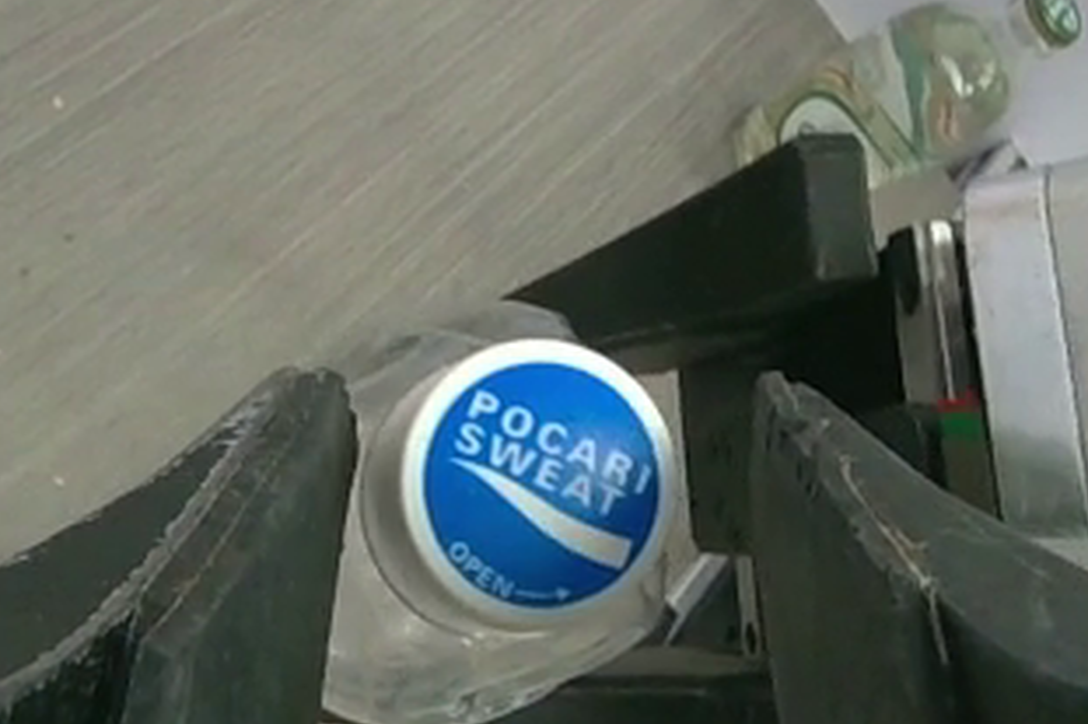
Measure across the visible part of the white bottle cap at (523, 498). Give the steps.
Actual span ≈ 3.0 cm
Endpoints: (523, 344), (523, 627)
Span in pixels = 627 − 344 = 283 px
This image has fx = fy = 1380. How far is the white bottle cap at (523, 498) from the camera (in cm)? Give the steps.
Depth = focal length × actual span / span in pixels = 1380 × 3.0 / 283 = 14.6 cm
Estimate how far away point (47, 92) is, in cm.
47.1
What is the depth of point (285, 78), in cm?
52.7
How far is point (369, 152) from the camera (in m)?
0.536
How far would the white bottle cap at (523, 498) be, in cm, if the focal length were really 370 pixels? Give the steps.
Depth = focal length × actual span / span in pixels = 370 × 3.0 / 283 = 3.9 cm
